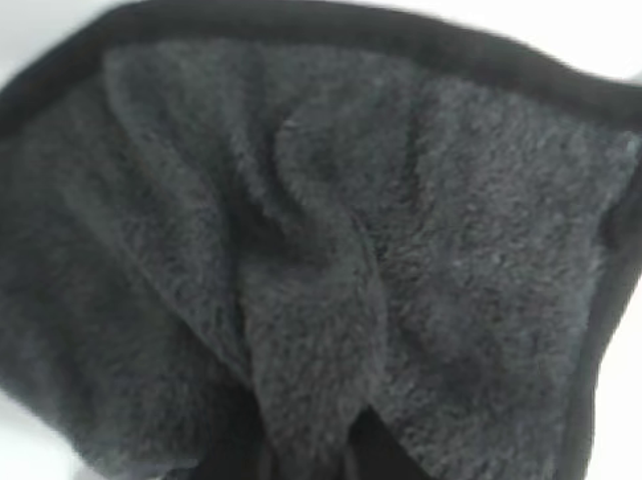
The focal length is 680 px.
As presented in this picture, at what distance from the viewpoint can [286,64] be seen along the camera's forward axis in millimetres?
131

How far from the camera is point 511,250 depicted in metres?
0.135

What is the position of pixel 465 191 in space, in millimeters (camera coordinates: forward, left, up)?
(135, -28, 10)

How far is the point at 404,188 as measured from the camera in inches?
5.28

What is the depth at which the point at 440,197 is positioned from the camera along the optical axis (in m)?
0.134

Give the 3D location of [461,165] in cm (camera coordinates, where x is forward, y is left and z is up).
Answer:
(13.5, -2.7, 1.4)

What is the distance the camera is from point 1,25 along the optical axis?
128 mm

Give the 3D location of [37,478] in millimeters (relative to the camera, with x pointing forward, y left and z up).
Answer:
(141, 60, -50)

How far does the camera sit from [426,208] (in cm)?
13.4

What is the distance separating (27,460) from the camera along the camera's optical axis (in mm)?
141

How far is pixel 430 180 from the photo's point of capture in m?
0.134

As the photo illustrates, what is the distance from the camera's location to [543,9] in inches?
5.06
